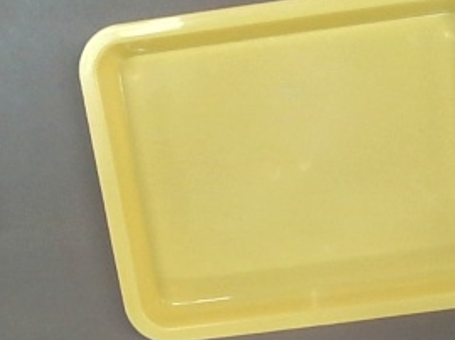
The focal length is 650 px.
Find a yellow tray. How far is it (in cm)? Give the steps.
Location: (307, 169)
Edge pixels: (286, 1), (328, 321)
Span in pixels = sqrt((328 - 286)^2 + (321 - 1)^2) = 323 px
True span ≈ 26.4 cm
Depth = focal length * true span / span in pixels = 650 * 26.4 / 323 = 53.1 cm
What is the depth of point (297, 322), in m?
0.56
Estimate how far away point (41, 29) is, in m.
0.53
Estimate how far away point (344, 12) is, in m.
0.51
